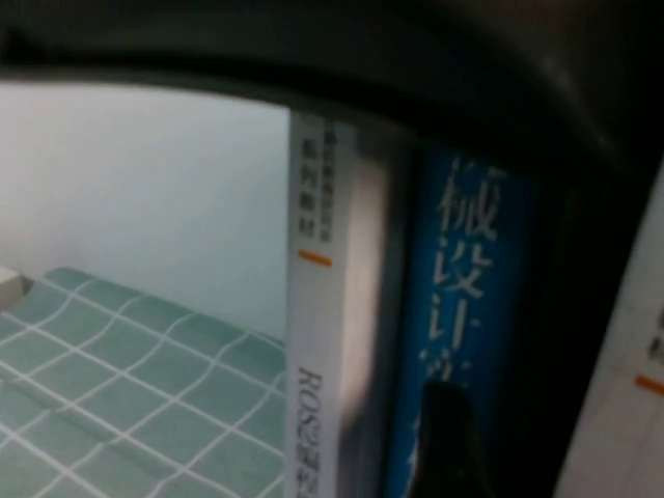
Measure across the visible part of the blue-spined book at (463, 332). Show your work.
Actual size ≈ 2.0 cm
Edge pixels: (404, 321), (508, 341)
Size in the image = √((508 - 404)² + (341 - 321)²) = 106 px
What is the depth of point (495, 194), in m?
0.101
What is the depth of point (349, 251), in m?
0.109
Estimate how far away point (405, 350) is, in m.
0.122
